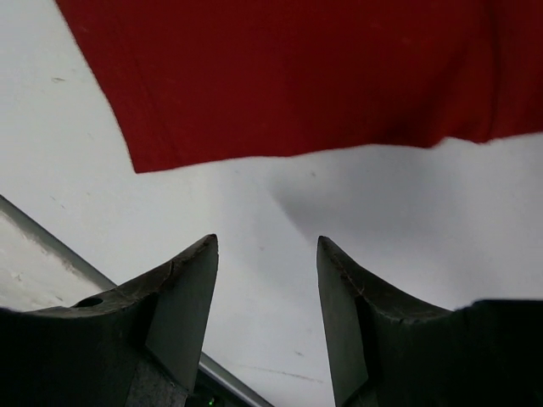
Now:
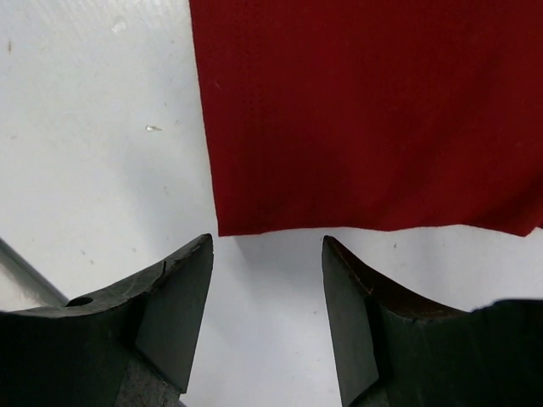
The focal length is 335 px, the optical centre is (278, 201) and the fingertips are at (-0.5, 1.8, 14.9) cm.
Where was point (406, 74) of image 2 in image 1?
out of view
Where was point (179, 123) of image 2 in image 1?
[75, 70]
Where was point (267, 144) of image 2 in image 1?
[149, 80]
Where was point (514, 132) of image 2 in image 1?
[395, 28]
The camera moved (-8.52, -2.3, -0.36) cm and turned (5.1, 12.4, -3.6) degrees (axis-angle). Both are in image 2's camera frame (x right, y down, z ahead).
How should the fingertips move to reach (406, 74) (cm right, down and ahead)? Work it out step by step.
Match in image 1: out of view, so can't triangulate
Estimated depth: about 13.1 cm
Right of the camera = (x - centre x) * depth / focal length = (406 - 278) * 13.1 / 335 = 5.0 cm
Down from the camera = (y - centre y) * depth / focal length = (74 - 201) * 13.1 / 335 = -5.0 cm
From the fingertips = (right, down, depth) - fingertips = (5.0, -5.0, 13.1) - (-0.5, 1.8, 14.9) = (5.5, -6.8, -1.8) cm
Between the fingers? no
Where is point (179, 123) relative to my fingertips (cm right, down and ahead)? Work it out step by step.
Match in image 1: (75, 70)
Lens distortion: small
Corrected for the turn = (75, 70) rotated by (-5.1, -12.4, 3.6) degrees = (-21, 68)
Disparity in x = -21 - 179 = -200 px
Pixels from centre = -21 - 278 = -299 px
Depth = (focal length * move right - pixels from centre * move ahead) / disparity = (335 * (-8.52) - (-299) * (-0.36)) / (-200) = (-2854.2 - 107.64) / (-200) = -2961.84 / (-200) = 14.8 cm
Right of the camera = (x - centre x) * depth / focal length = (179 - 278) * 14.8 / 335 = -4.4 cm
Down from the camera = (y - centre y) * depth / focal length = (123 - 201) * 14.8 / 335 = -3.4 cm
From the fingertips = (right, down, depth) - fingertips = (-4.4, -3.4, 14.8) - (-0.5, 1.8, 14.9) = (-3.9, -5.2, -0.1) cm
Between the fingers? no
